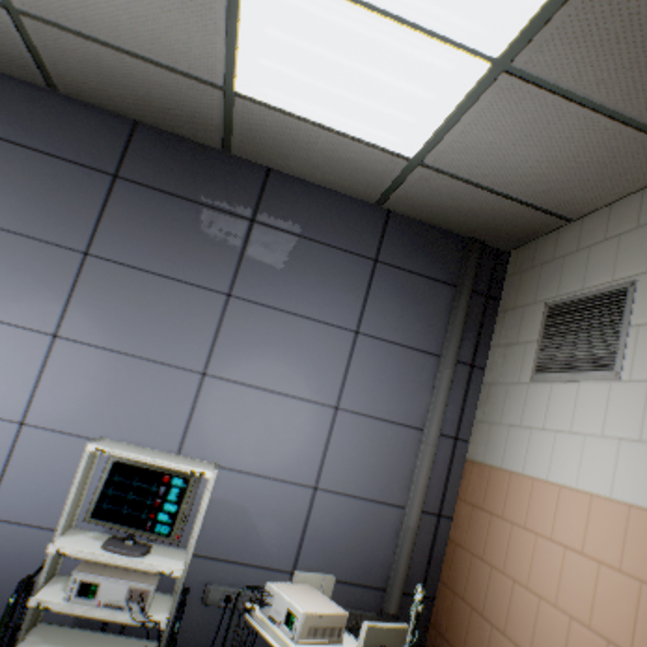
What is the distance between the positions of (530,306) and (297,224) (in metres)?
1.54

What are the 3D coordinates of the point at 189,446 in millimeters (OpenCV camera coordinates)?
(-737, 693, 3563)

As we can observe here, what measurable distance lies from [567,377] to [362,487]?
1462 mm

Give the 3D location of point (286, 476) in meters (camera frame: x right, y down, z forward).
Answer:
(-0.19, 0.90, 3.63)

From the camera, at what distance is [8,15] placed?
294 centimetres

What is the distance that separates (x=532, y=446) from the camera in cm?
306

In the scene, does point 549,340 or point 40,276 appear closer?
point 549,340

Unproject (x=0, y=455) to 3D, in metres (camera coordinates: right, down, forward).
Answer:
(-1.66, 0.68, 3.41)

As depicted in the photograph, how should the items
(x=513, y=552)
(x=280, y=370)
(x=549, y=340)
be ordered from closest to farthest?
(x=513, y=552)
(x=549, y=340)
(x=280, y=370)

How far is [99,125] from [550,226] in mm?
2733

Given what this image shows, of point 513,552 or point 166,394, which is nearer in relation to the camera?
point 513,552

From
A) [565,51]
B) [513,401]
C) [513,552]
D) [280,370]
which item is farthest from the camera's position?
[280,370]

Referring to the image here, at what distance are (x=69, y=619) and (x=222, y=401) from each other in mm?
1332

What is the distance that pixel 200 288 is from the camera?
144 inches

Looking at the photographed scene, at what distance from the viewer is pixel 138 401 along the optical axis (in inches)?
140

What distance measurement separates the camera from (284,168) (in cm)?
376

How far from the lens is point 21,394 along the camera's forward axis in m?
3.46

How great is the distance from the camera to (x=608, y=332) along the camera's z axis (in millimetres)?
2649

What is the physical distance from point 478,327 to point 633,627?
2.16 meters

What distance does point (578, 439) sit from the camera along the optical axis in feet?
8.76

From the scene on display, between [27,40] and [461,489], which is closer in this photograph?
[27,40]

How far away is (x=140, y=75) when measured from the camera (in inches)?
123

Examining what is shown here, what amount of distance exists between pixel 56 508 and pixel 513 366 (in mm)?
2651
